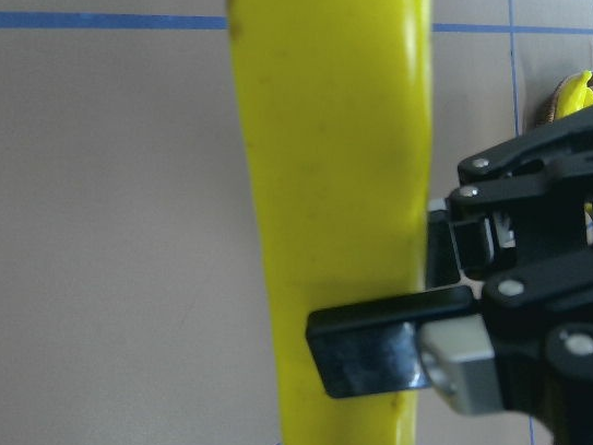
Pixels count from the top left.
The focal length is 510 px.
Seen from the camera, the spot at [489, 431] lies at a depth of 32 inches.
The range from the camera to the spot at [287, 289] is 5 inches.
The Euclidean distance from the spot at [301, 341] to the spot at [71, 95] measures 11 inches.
Looking through the camera, the spot at [75, 74] is about 14 inches away.
